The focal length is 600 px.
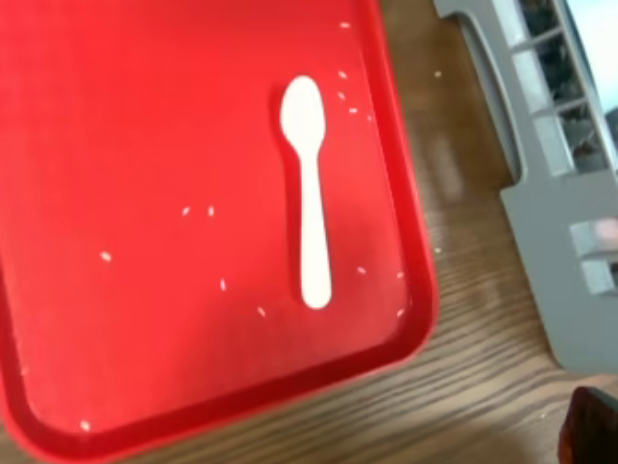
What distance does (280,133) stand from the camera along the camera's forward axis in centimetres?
41.6

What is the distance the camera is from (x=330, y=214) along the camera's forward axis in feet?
1.406

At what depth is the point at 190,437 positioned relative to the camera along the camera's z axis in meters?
0.375

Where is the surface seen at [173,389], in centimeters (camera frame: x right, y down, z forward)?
(-8.4, 9.7, 36.9)

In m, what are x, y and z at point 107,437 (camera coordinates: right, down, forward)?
(-0.118, 0.120, 0.348)

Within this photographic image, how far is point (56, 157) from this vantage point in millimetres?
348

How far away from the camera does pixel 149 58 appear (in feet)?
1.242

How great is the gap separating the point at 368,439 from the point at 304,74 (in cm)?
26.5

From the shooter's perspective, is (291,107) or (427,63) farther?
(427,63)

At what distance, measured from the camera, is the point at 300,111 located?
1.355 ft

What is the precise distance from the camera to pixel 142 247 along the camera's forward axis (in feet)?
1.204

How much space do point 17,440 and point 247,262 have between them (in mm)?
168

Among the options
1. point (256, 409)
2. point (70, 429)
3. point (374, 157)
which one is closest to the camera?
point (70, 429)

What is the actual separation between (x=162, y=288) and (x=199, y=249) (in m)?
0.034

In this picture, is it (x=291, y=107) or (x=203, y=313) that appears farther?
(x=291, y=107)

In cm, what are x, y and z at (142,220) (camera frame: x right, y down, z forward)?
(-10.4, -0.8, 36.8)

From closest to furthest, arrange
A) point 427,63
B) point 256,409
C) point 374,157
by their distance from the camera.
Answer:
1. point 256,409
2. point 374,157
3. point 427,63

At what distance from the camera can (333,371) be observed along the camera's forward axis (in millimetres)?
413

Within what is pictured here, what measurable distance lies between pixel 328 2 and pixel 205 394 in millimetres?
293

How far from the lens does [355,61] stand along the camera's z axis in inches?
17.69

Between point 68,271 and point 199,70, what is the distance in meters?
0.155

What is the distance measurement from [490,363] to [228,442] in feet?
0.730
